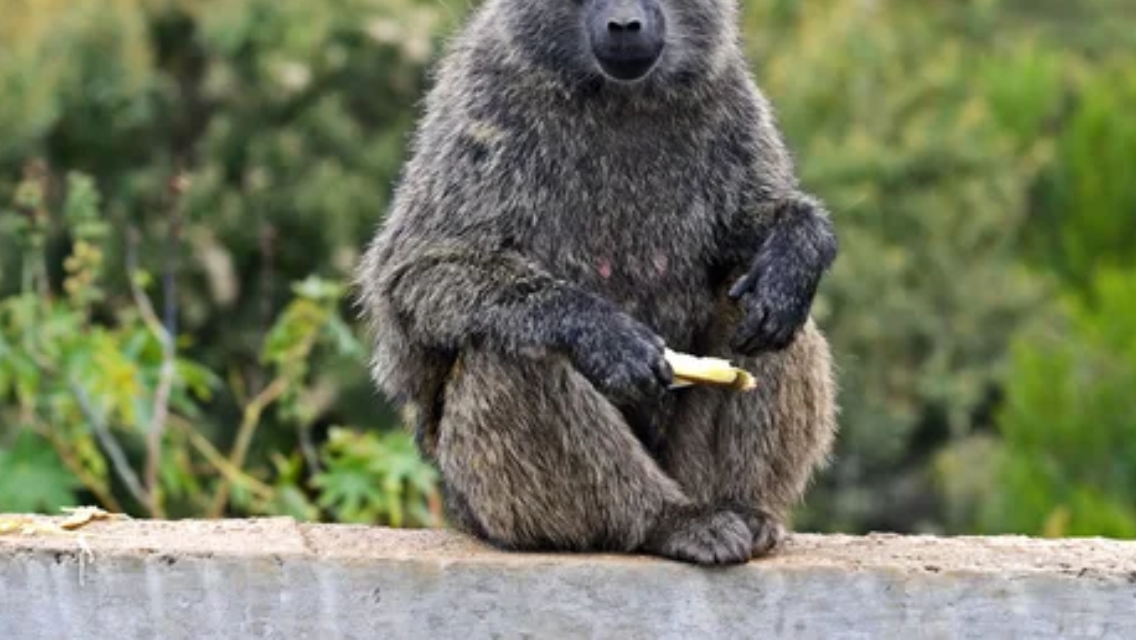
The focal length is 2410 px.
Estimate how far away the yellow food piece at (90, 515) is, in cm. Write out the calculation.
Edge pixels: (57, 521), (118, 513)
Physical size ≈ 12.8 cm
Size in pixels = √((118 − 57)² + (521 − 513)²) = 62 px
Depth = focal length × physical size ÷ size in pixels = 2410 × 12.8 ÷ 62 = 497.5 cm
